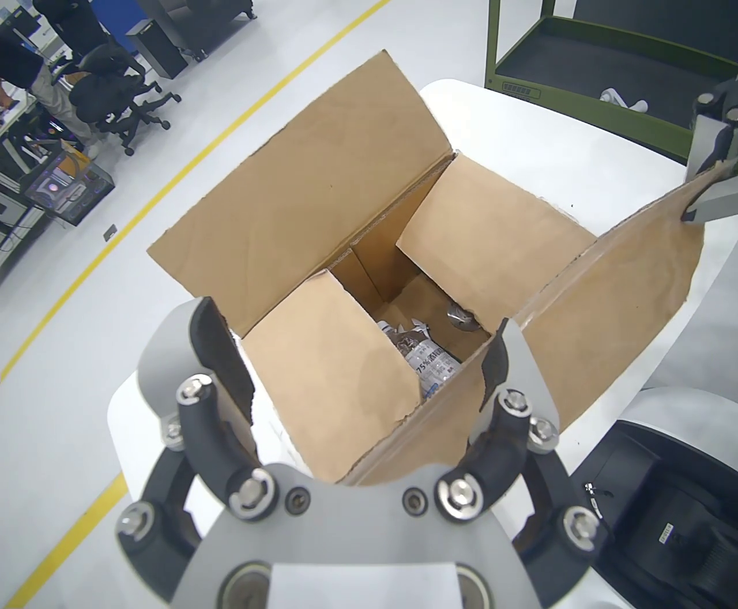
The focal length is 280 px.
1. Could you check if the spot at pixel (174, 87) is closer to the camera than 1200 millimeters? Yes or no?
No
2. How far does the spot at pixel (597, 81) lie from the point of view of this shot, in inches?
Approx. 26.3 inches
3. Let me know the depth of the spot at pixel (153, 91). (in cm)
Approx. 251.6 centimeters
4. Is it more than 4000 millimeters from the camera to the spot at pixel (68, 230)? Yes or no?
No
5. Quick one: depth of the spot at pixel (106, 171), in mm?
Approx. 2206 millimeters
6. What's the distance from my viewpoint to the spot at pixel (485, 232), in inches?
Approx. 11.0 inches
